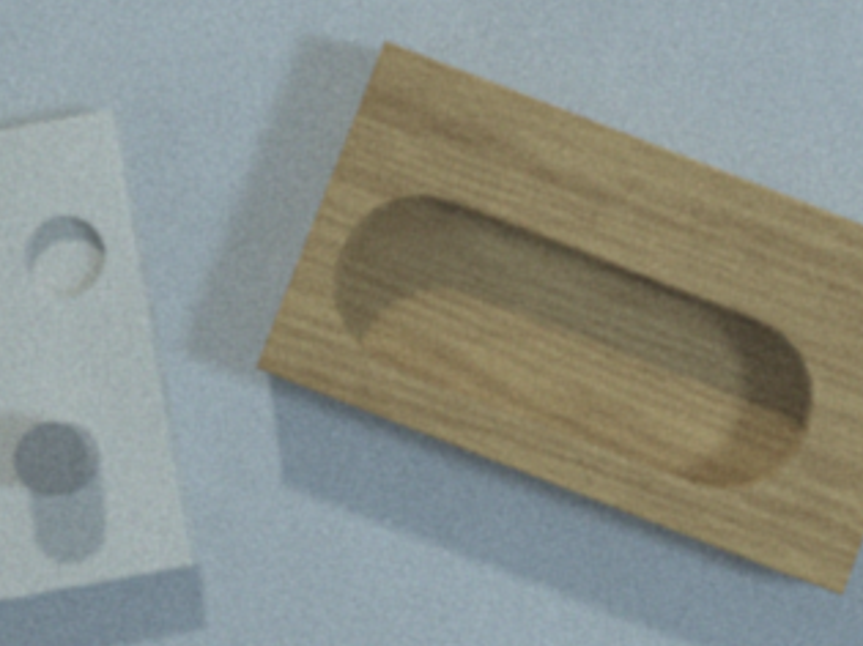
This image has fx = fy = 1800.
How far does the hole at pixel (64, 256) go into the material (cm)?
About 0.3 cm.
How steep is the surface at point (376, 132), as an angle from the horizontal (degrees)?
About 0°.
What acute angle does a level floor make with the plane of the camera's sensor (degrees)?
About 5°.
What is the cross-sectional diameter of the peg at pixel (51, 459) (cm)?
About 1.5 cm.
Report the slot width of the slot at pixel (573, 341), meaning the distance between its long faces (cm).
About 3.7 cm.
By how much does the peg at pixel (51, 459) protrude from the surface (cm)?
About 0.8 cm.
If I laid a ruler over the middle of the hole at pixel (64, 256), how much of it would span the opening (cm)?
About 1.7 cm.
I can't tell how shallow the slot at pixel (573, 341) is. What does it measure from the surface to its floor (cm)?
About 1.2 cm.
